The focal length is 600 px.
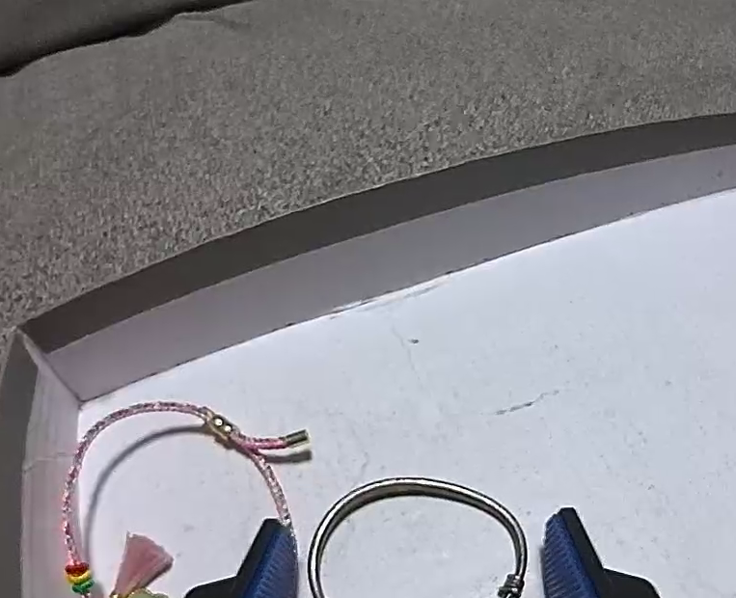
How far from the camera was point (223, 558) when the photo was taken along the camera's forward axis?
4.92 inches

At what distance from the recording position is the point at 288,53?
1.198 feet

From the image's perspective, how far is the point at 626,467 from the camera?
0.421 feet

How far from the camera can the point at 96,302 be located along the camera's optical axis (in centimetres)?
15.4

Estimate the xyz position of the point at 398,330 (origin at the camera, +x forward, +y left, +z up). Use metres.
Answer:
(0.169, -0.009, -0.009)

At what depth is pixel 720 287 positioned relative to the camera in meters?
0.166

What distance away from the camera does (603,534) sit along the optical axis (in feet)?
0.385

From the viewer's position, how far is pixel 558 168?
0.577 feet

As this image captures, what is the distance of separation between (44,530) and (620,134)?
20.1 centimetres

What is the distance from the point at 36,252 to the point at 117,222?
0.041 m

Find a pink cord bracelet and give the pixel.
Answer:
[114,459]

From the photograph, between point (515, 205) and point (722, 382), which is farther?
point (515, 205)

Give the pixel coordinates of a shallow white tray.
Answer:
[384, 247]

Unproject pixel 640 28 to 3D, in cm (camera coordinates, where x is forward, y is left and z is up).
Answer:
(37.1, -19.2, 20.6)

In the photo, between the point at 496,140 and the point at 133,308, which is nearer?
the point at 133,308

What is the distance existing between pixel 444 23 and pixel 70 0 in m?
0.363

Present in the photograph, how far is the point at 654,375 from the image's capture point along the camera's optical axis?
14.6 cm

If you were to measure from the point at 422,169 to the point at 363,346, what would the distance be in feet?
0.317

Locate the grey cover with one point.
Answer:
(133, 131)
